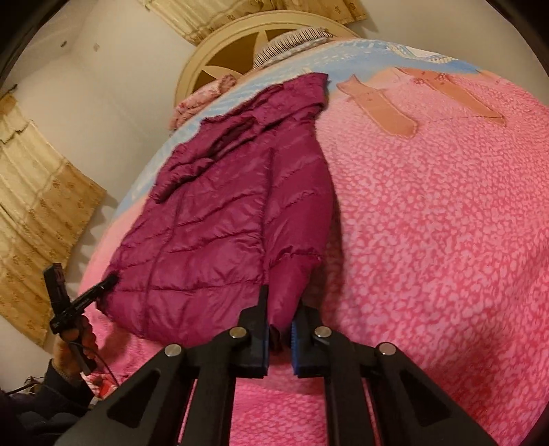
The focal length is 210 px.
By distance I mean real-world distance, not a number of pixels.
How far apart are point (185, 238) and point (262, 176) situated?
0.357 feet

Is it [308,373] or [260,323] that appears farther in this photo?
[260,323]

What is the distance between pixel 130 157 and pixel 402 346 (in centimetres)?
253.7

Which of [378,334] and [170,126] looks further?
[170,126]

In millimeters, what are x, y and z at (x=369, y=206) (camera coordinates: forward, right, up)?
(142, 66, 21)

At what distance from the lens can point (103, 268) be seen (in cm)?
45.9

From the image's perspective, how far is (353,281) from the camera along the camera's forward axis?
0.392 feet

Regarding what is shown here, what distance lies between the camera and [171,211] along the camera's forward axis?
292 mm

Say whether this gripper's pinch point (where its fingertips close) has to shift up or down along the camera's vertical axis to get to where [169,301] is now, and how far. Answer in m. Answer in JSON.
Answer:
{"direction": "down", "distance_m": 0.025}

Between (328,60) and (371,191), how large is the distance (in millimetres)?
675

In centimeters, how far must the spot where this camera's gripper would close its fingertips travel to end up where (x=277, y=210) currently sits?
6.5

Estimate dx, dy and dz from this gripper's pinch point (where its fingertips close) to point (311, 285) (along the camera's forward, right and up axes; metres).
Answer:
(0.004, 0.021, 0.004)

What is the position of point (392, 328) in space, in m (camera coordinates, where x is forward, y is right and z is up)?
(0.092, 0.061, -0.050)

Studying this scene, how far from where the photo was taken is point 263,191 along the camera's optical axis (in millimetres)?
195

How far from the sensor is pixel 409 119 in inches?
6.57

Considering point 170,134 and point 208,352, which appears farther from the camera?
point 170,134

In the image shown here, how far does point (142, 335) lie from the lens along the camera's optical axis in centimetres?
18.6

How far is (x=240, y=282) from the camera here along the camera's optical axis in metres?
0.144

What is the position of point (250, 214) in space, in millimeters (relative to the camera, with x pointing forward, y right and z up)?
(182, -24, 18)

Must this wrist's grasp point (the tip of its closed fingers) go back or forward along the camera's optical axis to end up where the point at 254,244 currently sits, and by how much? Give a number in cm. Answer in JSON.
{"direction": "forward", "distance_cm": 3.0}

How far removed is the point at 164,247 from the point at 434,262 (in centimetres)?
27.1

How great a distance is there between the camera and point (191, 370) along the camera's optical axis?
62mm

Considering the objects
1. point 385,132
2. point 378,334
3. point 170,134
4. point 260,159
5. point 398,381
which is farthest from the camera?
point 170,134

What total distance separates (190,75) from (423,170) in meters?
2.146

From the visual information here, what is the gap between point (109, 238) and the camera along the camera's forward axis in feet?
1.993

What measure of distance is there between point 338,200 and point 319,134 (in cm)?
11.7

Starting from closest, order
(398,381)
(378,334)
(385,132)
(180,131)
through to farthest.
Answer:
1. (398,381)
2. (378,334)
3. (385,132)
4. (180,131)
